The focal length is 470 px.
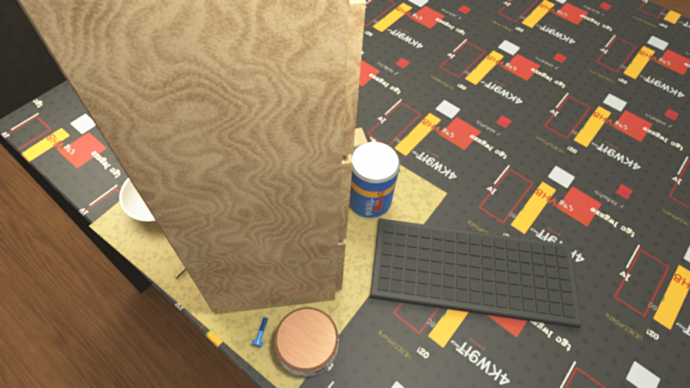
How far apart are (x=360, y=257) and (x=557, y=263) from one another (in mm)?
299

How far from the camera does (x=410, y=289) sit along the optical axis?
2.211 ft

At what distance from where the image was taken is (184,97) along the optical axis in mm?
309

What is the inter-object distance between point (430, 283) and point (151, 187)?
432 mm

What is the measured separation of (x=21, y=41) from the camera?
0.791 m

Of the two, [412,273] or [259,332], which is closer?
[259,332]

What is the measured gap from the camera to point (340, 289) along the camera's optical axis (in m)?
0.677

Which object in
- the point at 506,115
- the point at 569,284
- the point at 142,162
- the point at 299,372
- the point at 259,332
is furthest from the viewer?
the point at 506,115

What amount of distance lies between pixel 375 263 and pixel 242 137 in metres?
0.395

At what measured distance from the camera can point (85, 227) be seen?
115.6cm

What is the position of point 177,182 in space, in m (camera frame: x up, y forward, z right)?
(0.010, 0.386, -0.139)

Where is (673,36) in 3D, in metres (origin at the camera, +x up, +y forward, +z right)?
(0.348, 1.030, 0.725)

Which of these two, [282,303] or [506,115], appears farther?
[506,115]

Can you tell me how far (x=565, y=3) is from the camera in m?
1.081

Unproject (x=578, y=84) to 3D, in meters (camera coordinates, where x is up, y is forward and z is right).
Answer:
(0.221, 0.938, 0.470)

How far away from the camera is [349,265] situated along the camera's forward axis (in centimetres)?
70.9

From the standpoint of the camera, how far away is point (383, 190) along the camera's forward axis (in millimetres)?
686

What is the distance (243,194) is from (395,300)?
0.343 metres

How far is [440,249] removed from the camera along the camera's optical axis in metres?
0.709

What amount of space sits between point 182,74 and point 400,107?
2.087 feet

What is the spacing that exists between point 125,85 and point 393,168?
1.426 feet

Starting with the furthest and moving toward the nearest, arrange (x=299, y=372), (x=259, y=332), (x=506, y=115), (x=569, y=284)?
(x=506, y=115) > (x=569, y=284) > (x=259, y=332) > (x=299, y=372)

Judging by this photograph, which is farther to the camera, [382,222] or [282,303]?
[382,222]
